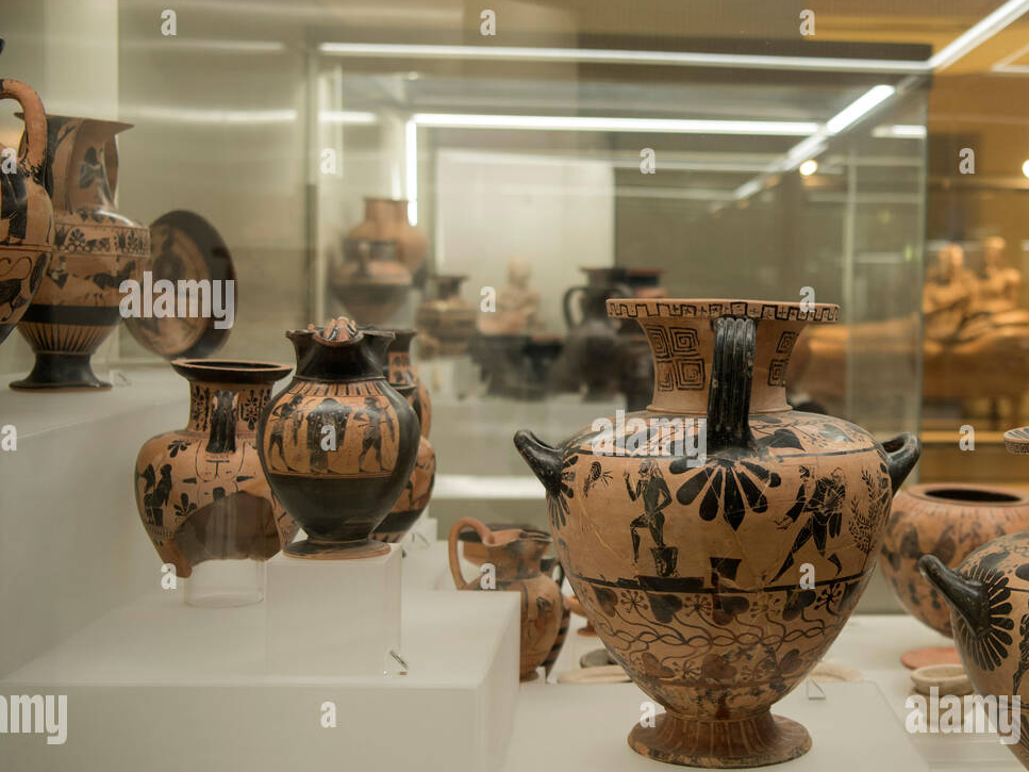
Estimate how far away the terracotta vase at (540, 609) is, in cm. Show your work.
Edges: (492, 528), (526, 682)
Physical size ~ 32.8 cm
Apparent size = sqrt((526 - 492)**2 + (682 - 528)**2) = 158 px
Focal length ~ 1270 px
Depth = focal length * physical size / apparent size = 1270 * 32.8 / 158 = 263.6 cm
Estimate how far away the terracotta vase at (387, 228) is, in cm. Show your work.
Edges: (351, 229), (424, 274)
Physical size ~ 27.0 cm
Apparent size = sqrt((424 - 351)**2 + (274 - 229)**2) = 86 px
Depth = focal length * physical size / apparent size = 1270 * 27.0 / 86 = 398.7 cm
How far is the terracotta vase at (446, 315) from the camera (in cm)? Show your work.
Edges: (446, 274), (446, 356)
Physical size ~ 25.6 cm
Apparent size = 356 - 274 = 82 px
Depth = focal length * physical size / apparent size = 1270 * 25.6 / 82 = 396.5 cm
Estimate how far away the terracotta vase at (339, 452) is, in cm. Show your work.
Edges: (371, 330), (303, 558)
Physical size ~ 37.4 cm
Apparent size = sqrt((371 - 303)**2 + (558 - 330)**2) = 238 px
Depth = focal length * physical size / apparent size = 1270 * 37.4 / 238 = 199.6 cm
